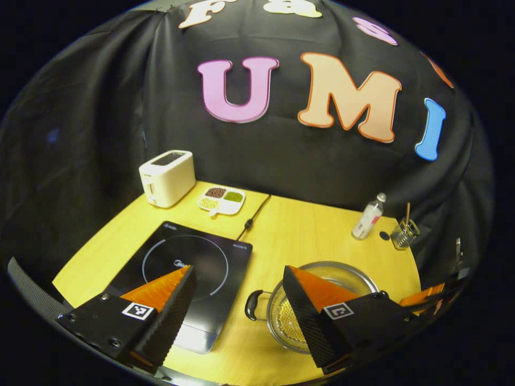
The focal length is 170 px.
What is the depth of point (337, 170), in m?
0.511
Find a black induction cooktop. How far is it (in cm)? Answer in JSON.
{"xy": [211, 270], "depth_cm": 33.5}
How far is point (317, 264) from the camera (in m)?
0.311
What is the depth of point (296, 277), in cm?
12.1
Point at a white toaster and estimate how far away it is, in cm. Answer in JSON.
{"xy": [167, 178], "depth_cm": 52.4}
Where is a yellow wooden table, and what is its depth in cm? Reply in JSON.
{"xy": [303, 224], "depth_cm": 53.9}
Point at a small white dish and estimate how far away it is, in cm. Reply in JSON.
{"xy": [221, 200], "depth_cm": 63.4}
